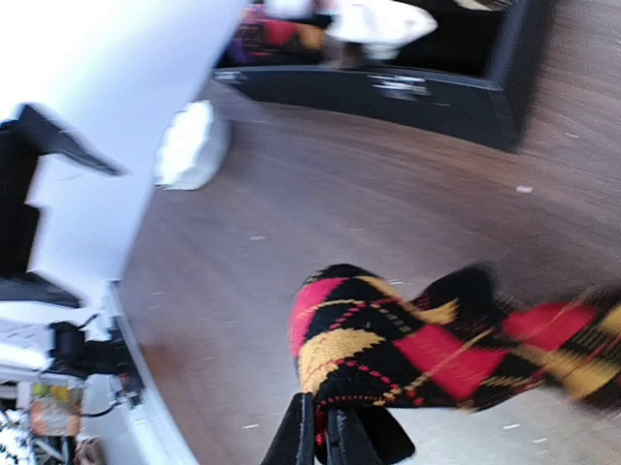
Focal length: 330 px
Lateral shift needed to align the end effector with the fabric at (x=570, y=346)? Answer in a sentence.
For the fingers to line up with the fabric at (x=570, y=346), the hand should shift 12.1 cm to the right.
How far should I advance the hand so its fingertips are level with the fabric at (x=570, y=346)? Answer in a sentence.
The gripper's remaining advance to be level with the fabric at (x=570, y=346) is 2.5 cm.
